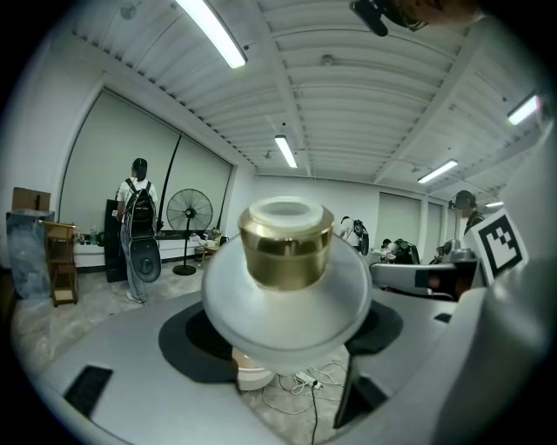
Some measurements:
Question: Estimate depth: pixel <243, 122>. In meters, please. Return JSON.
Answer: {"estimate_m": 2.09}

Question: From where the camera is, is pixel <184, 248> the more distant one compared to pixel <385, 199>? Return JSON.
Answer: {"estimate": false}

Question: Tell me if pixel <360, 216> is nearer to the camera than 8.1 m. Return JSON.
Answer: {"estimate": true}

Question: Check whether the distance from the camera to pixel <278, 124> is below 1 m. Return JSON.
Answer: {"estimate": false}

